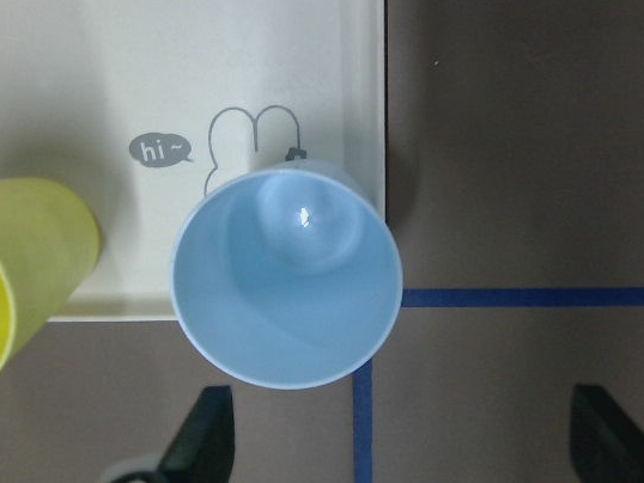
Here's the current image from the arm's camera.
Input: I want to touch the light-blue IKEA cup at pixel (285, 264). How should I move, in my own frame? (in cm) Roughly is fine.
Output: left: 5, up: 1 and forward: 10
